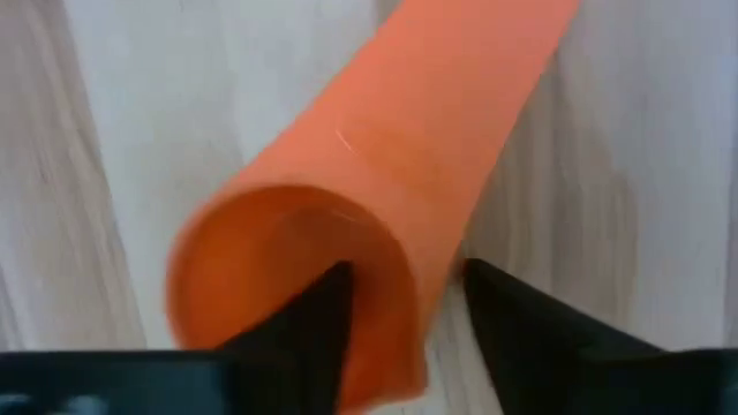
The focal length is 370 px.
The lateral offset of the orange measuring cup at (346,208) from the gripper fingertips is 0.017m left.
From where the picture was taken, the orange measuring cup at (346,208) is about 0.100m away.
